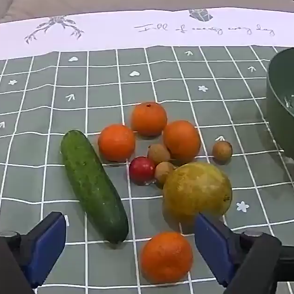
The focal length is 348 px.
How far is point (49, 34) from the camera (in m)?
0.623
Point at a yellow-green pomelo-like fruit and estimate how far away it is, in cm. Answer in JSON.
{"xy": [196, 188], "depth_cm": 30.6}
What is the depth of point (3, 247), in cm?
8.7
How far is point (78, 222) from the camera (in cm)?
34.8
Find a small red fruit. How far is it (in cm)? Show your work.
Pixel: (142, 169)
Opposite edges: (141, 156), (141, 185)
Size in pixels = 185 − 156 = 29 px
Physical size ≈ 3.1 cm
Distance = focal length × physical size / size in pixels = 348 × 3.1 / 29 = 37.2 cm
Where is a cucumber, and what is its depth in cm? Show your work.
Pixel: (94, 186)
Opposite edges: (75, 197), (109, 178)
Size in pixels = √((109 − 75)² + (197 − 178)²) = 39 px
Physical size ≈ 4.0 cm
Distance = focal length × physical size / size in pixels = 348 × 4.0 / 39 = 35.7 cm
